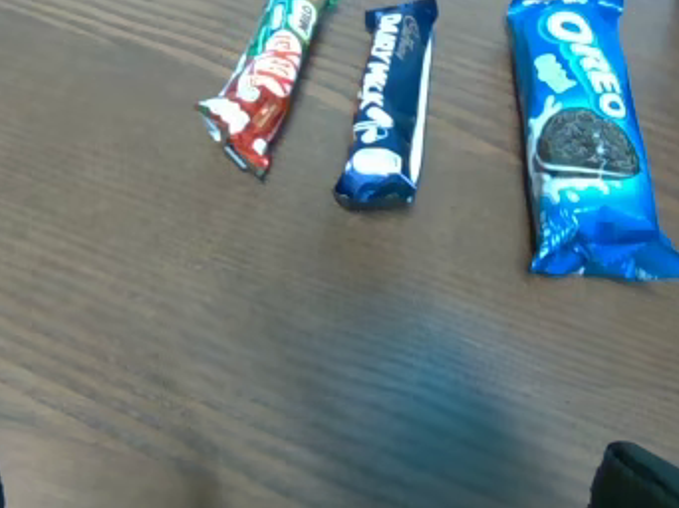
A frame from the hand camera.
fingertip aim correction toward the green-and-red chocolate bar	1.9 cm to the left / 0.4 cm up
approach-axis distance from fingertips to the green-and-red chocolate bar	19.1 cm
